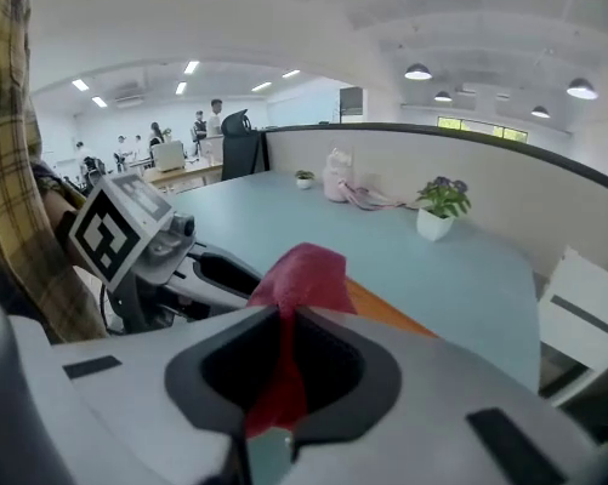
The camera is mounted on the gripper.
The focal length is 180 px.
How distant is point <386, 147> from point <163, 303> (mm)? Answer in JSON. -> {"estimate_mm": 687}
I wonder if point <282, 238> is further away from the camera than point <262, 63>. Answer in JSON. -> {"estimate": false}
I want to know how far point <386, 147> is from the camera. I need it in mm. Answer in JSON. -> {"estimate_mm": 542}
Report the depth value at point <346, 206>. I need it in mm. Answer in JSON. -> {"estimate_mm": 569}
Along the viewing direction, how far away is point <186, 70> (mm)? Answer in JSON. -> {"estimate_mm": 2801}
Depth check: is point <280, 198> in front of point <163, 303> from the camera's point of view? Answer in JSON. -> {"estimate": false}
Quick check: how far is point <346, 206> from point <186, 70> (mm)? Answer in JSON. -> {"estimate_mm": 5592}
